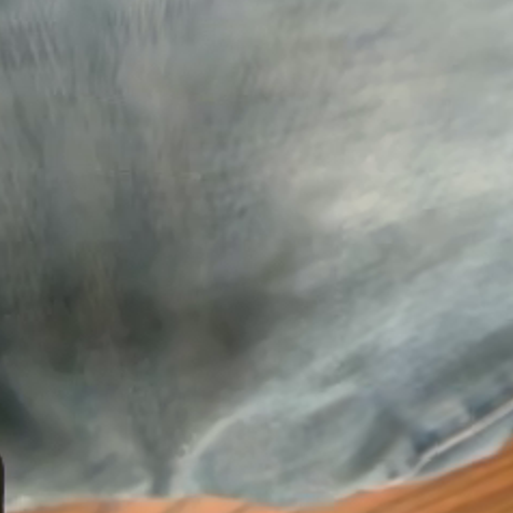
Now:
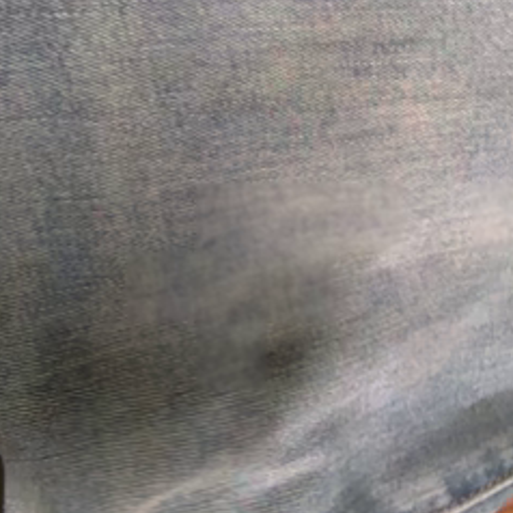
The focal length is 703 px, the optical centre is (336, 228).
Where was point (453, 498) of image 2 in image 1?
[474, 416]
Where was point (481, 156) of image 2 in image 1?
[457, 120]
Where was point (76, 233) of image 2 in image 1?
[138, 214]
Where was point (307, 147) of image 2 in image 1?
[311, 128]
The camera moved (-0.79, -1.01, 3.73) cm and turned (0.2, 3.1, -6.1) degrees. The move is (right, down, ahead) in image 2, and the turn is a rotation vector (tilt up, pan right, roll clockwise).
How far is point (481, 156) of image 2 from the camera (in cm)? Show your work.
Match in image 1: (457, 120)
Lens distortion: small
Corrected for the turn = (457, 120) rotated by (-0.2, -3.1, 6.1) degrees = (429, 135)
Parallax in x = 429 − 481 = -52 px
Pixels from centre = 429 − 336 = 93 px
Depth = (focal length × move right − pixels from centre × move ahead) ÷ parallax = (703 × (-0.79) − 93 × 3.73) ÷ (-52) = (-555.37 − 346.89) ÷ (-52) = -902.26 ÷ (-52) = 17.4 cm
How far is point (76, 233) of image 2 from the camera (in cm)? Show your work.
Match in image 1: (138, 214)
Lens distortion: small
Corrected for the turn = (138, 214) rotated by (-0.2, -3.1, 6.1) degrees = (99, 193)
Parallax in y = 193 − 233 = -40 px
Pixels from centre = 193 − 228 = -35 px
Depth = (focal length × move down − pixels from centre × move ahead) ÷ parallax = (703 × (-1.01) − (-35) × 3.73) ÷ (-40) = (-710.03 − (-130.55)) ÷ (-40) = -579.48 ÷ (-40) = 14.5 cm
